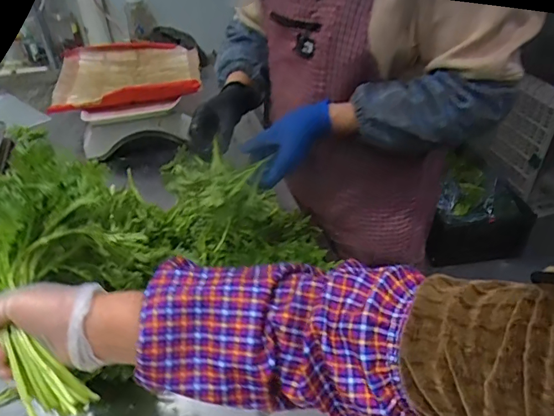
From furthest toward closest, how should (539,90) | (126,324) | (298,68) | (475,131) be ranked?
(539,90) > (298,68) > (475,131) > (126,324)

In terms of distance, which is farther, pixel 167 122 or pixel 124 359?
pixel 167 122

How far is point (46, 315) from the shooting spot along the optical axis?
0.36 m

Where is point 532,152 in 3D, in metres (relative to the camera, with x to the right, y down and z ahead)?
(1.387, -0.300, 2.405)

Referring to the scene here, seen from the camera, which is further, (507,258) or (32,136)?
(507,258)

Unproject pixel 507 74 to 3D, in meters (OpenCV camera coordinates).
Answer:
(0.321, -0.187, 0.617)

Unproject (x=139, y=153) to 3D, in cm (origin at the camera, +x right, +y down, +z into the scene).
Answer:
(-32.7, -13.0, 105.3)

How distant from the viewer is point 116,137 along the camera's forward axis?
1.01 meters

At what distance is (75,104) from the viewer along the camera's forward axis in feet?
3.24

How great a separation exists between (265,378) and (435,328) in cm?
13.3

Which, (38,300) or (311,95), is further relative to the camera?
(311,95)

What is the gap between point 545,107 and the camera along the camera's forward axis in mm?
2056

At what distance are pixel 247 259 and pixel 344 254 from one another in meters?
0.23

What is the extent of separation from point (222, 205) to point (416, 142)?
0.966 ft

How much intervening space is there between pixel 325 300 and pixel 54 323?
0.22 metres

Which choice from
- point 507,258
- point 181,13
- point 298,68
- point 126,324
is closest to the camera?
point 126,324

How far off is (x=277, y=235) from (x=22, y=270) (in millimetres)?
426

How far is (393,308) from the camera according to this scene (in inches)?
12.04

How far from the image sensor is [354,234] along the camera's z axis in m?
0.81

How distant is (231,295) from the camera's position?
0.34 meters

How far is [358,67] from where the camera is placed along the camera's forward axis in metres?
0.62

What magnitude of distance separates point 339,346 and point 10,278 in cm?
28.7

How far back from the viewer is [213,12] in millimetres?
1359
